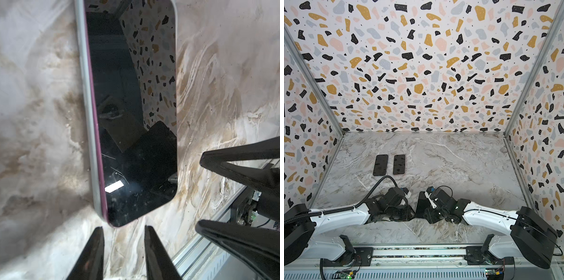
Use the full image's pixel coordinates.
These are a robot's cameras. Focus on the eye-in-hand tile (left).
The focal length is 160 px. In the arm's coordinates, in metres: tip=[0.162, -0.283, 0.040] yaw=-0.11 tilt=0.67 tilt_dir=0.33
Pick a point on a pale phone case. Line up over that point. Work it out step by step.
Pale phone case: pixel (88, 92)
Where the gripper would land: (104, 217)
Error right in the picture ≈ -0.007 m
Error up in the picture ≈ 0.081 m
Picture right, in the arm's axes = (cos(yaw), sin(yaw)) = (cos(-0.11), sin(-0.11)) = (0.994, -0.110)
Picture up, in the arm's axes = (-sin(yaw), cos(yaw)) = (0.110, 0.994)
Move = error right × picture right + error up × picture up = -0.007 × (0.994, -0.110) + 0.081 × (0.110, 0.994) = (0.002, 0.081) m
Goal = tip + move = (0.162, -0.283) + (0.002, 0.081) = (0.164, -0.202) m
Distance to move = √(0.002² + 0.081²) = 0.081 m
Lined up before the move (within 0.02 m)? 0.081 ≥ 0.02, so no
